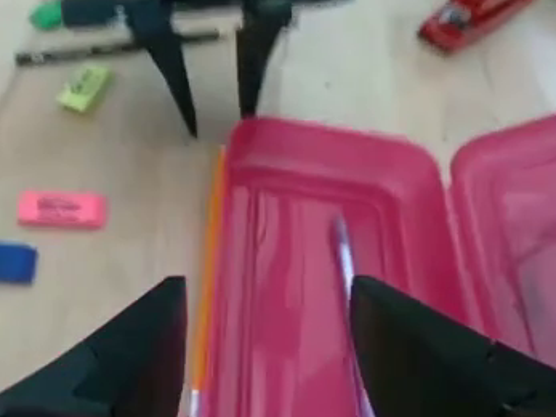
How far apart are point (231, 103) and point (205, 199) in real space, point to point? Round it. About 9 cm
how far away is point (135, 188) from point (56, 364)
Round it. About 27 cm
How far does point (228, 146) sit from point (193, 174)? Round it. About 3 cm
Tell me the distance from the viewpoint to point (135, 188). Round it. About 32 cm
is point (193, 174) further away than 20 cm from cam Yes
